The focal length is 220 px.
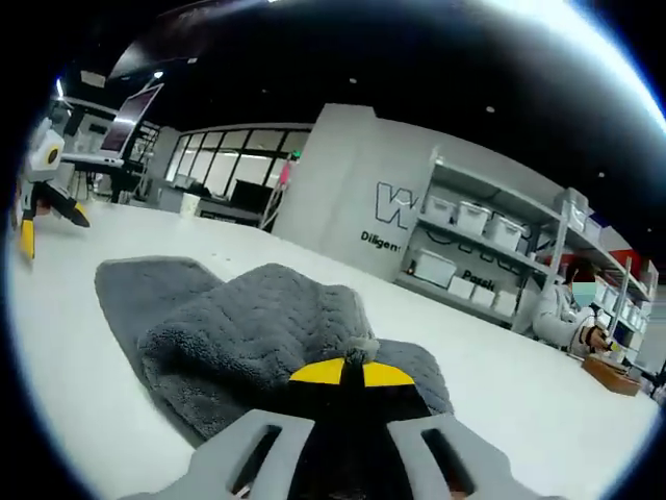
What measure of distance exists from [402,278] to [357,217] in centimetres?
104.3

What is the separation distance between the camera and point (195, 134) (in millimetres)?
4531

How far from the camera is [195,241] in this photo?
1.397ft

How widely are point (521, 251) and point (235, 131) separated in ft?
19.065

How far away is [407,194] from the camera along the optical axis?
247.1 cm

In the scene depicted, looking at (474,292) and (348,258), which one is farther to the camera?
(348,258)

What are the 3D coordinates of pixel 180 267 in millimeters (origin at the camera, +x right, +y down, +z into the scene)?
(-223, 10, 238)

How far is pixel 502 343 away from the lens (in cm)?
47.5

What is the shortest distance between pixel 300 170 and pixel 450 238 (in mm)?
2055

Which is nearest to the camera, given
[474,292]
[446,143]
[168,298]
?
[168,298]

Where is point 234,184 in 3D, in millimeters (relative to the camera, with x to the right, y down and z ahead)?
(-2285, -1545, 3975)

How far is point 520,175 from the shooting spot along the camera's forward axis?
200.7 cm

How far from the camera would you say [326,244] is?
274.8 cm

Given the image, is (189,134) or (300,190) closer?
(300,190)

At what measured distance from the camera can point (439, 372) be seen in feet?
0.545

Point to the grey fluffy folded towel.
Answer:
(240,333)

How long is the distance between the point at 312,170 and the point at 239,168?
2295 mm

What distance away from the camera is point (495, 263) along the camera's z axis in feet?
6.980
